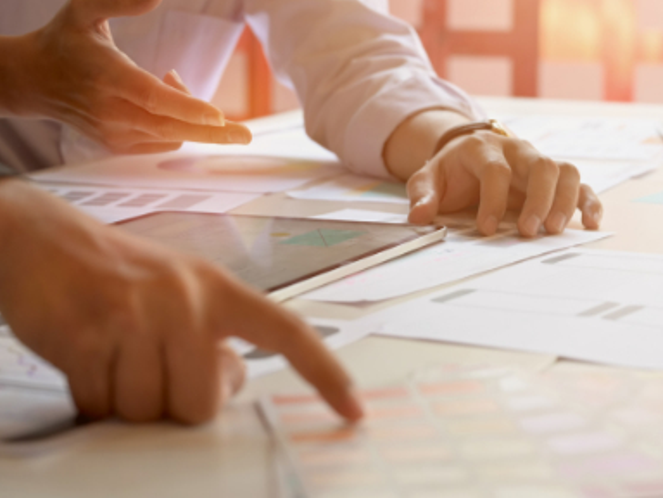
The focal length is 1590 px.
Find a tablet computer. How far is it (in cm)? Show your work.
Position in the image: (282, 246)
Opposite edges: (116, 225), (441, 239)
Apparent size = √((441 − 116)² + (239 − 225)²) = 325 px
Actual size ≈ 20.6 cm
Distance from the camera = focal length × actual size ÷ apparent size = 1590 × 20.6 ÷ 325 = 100.8 cm
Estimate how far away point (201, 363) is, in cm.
75.5
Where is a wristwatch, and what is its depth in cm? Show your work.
Position in the image: (470, 130)
Opposite edges: (435, 144), (503, 125)
Apparent size = √((503 − 435)² + (144 − 125)²) = 71 px
Actual size ≈ 5.2 cm
Distance from the camera = focal length × actual size ÷ apparent size = 1590 × 5.2 ÷ 71 = 116.5 cm
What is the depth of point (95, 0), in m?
1.08
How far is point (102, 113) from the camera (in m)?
1.14
